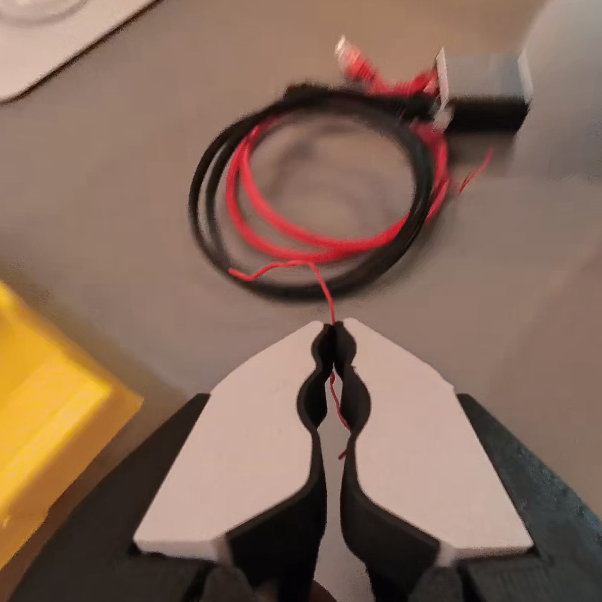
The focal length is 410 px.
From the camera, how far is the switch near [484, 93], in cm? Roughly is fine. 28 centimetres
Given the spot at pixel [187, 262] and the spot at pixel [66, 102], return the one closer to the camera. the spot at pixel [187, 262]
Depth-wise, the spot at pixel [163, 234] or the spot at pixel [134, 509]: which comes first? the spot at pixel [134, 509]
